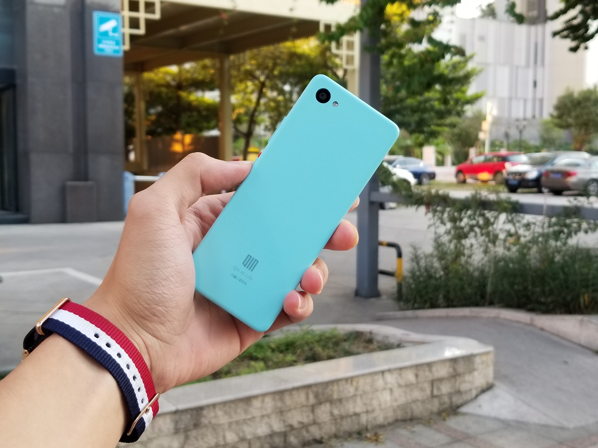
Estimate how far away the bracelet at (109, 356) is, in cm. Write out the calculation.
Edge pixels: (47, 317), (152, 418)
True size ≈ 7.2 cm
Size in the image = √((152 - 47)² + (418 - 317)²) = 146 px
Focal length ≈ 450 px
Depth = focal length × true size / size in the image = 450 × 7.2 / 146 = 22.2 cm
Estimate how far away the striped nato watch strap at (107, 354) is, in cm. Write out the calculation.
Edge pixels: (47, 316), (153, 417)
True size ≈ 7.3 cm
Size in the image = √((153 - 47)² + (417 - 316)²) = 146 px
Depth = focal length × true size / size in the image = 450 × 7.3 / 146 = 22.5 cm
